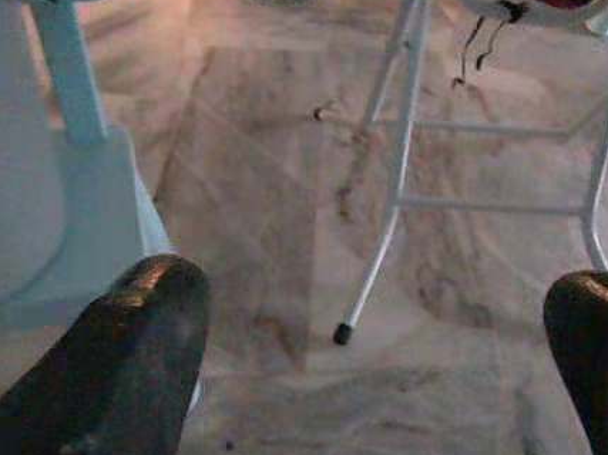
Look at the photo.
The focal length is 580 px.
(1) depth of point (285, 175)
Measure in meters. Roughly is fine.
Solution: I'd estimate 1.18 meters.
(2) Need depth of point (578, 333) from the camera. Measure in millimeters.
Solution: 87 millimeters from the camera.
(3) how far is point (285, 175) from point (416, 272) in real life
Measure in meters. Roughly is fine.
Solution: Around 0.34 meters, point to point.
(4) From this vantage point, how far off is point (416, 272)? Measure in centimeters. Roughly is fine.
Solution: Close to 102 centimeters.
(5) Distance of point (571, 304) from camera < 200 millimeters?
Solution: Yep.
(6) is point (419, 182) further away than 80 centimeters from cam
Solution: Yep.
